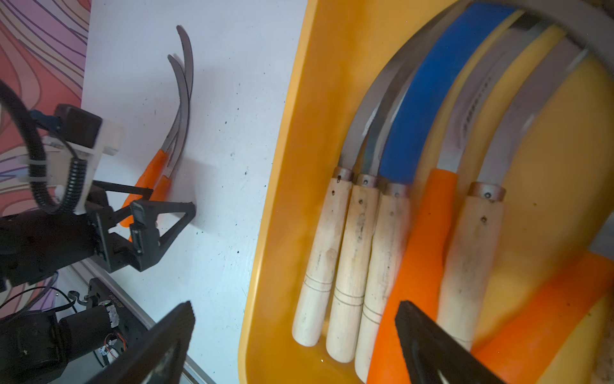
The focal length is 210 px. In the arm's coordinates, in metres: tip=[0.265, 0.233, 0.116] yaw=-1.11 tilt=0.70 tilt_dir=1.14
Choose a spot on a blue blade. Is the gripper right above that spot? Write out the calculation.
Blue blade: at (461, 39)
Spot straight below the gripper: (347, 269)
Offset right in the image ~ 0.077 m
Offset up in the image ~ 0.150 m
Image right, in the arm's axes = (cos(yaw), sin(yaw)) = (cos(-1.11), sin(-1.11)) = (0.445, -0.896)
Image up, in the arm's axes = (-sin(yaw), cos(yaw)) = (0.896, 0.445)
Move = offset right * image right + offset up * image up = 0.077 * (0.445, -0.896) + 0.150 * (0.896, 0.445) = (0.169, -0.002) m
Goal = tip + move = (0.265, 0.233) + (0.169, -0.002) = (0.434, 0.231) m
Length of the move = sqrt(0.169**2 + (-0.002)**2) = 0.169 m
Lined up (within 0.02 m)? 0.169 >= 0.02, so no
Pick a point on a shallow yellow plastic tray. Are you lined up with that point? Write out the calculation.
Shallow yellow plastic tray: at (344, 71)
Spot straight below the gripper: (347, 269)
Offset right in the image ~ -0.001 m
Offset up in the image ~ 0.146 m
Image right, in the arm's axes = (cos(yaw), sin(yaw)) = (cos(-1.11), sin(-1.11)) = (0.445, -0.896)
Image up, in the arm's axes = (-sin(yaw), cos(yaw)) = (0.896, 0.445)
Move = offset right * image right + offset up * image up = -0.001 * (0.445, -0.896) + 0.146 * (0.896, 0.445) = (0.130, 0.066) m
Goal = tip + move = (0.265, 0.233) + (0.130, 0.066) = (0.395, 0.299) m
Length of the move = sqrt(0.130**2 + 0.066**2) = 0.146 m
Lined up (within 0.02 m)? 0.146 >= 0.02, so no
